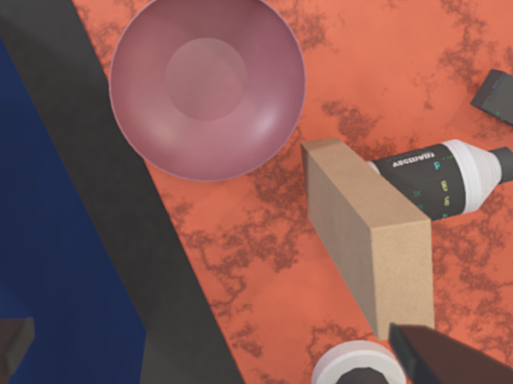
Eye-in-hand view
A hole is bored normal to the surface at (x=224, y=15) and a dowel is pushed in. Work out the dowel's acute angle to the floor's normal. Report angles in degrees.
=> 31 deg
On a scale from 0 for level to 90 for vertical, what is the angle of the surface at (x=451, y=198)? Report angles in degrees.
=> 8 deg
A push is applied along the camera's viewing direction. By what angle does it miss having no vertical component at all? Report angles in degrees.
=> 71 deg
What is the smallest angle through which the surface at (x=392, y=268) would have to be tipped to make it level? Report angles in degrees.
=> 0 deg
